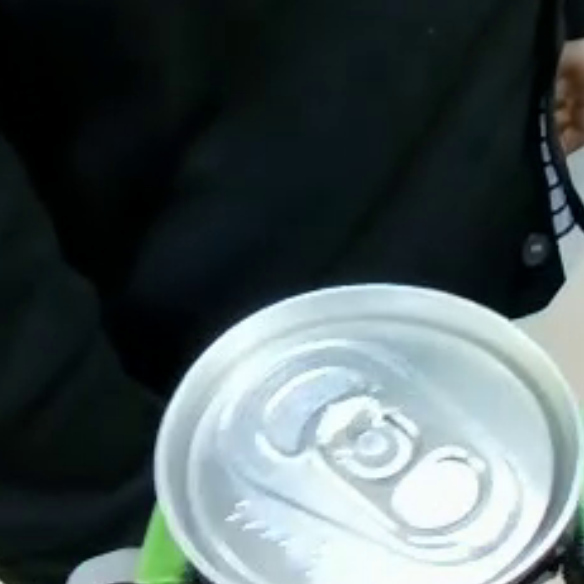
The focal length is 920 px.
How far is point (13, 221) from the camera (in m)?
0.21
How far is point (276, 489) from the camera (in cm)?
10.5
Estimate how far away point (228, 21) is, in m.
0.23
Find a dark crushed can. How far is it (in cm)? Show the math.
Position in the image: (372, 456)
Opposite edges: (173, 534), (570, 534)
Size in the image = 570 − 173 = 397 px
Actual size ≈ 4.6 cm
Depth = focal length × actual size / size in the image = 920 × 4.6 / 397 = 10.7 cm
